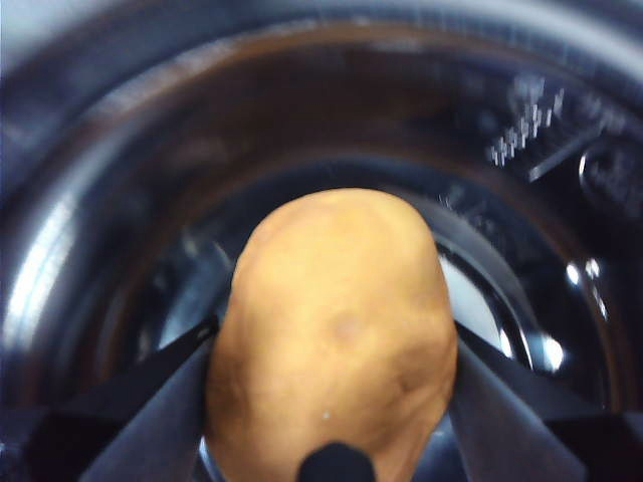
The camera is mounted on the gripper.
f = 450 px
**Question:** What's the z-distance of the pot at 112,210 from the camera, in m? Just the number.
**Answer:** 0.152

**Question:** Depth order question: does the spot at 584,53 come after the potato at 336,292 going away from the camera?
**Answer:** yes

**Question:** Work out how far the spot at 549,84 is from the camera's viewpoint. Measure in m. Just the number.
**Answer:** 0.121

